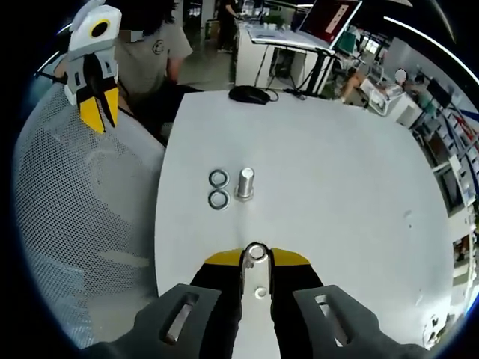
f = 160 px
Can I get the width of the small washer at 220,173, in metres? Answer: 0.034 m
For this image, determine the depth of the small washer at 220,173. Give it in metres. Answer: 0.277 m
